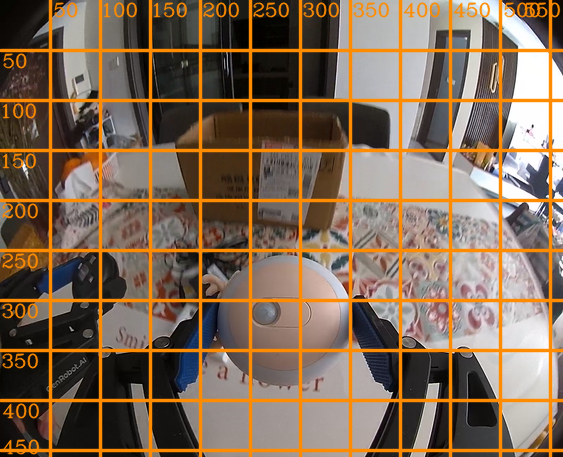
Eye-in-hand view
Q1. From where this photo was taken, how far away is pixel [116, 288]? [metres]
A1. Roughly 0.126 m

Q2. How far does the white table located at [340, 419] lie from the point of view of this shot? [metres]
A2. Roughly 0.170 m

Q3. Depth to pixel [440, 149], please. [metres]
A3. Roughly 2.648 m

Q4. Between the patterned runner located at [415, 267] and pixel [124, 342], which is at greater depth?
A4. The patterned runner located at [415, 267]

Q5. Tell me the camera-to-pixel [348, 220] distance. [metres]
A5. Roughly 0.378 m

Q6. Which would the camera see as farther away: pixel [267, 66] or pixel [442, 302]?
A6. Pixel [267, 66]

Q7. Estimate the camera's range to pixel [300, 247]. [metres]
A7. Roughly 0.334 m

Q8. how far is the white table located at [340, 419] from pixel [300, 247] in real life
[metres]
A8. Roughly 0.248 m

